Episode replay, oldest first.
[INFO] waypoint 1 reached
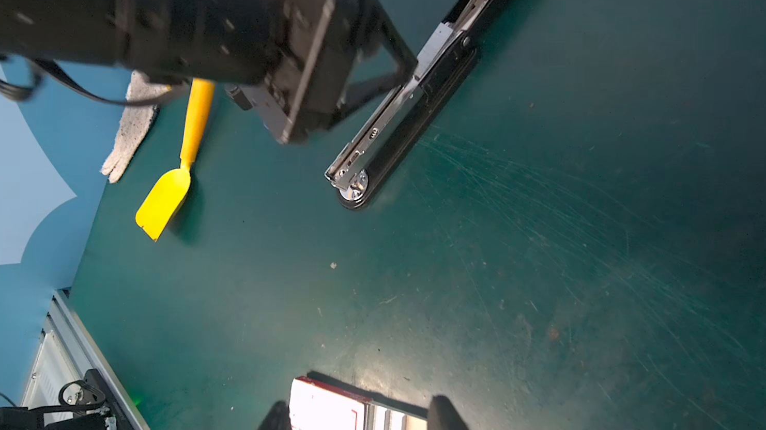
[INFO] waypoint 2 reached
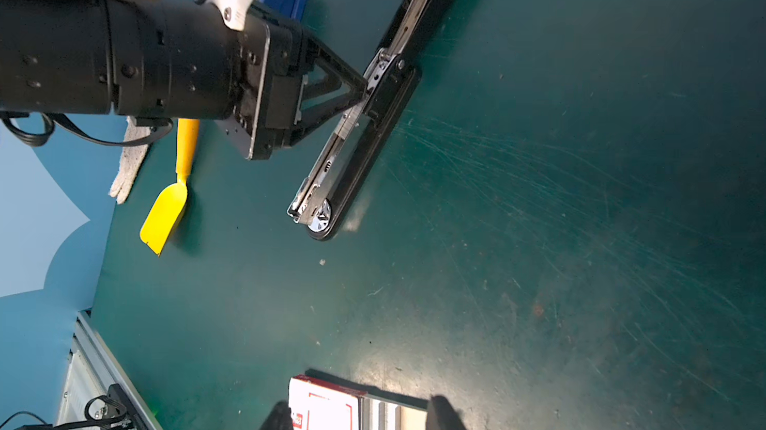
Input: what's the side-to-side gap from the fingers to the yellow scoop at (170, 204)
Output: 23.1 cm left
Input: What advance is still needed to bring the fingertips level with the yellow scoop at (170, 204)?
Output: 34.8 cm
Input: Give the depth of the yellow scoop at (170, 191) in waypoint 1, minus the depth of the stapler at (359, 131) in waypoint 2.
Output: 16.2 cm
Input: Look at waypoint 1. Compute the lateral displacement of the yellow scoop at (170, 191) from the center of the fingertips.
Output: 22.6 cm left
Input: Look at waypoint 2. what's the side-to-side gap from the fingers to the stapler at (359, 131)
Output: 0.8 cm right
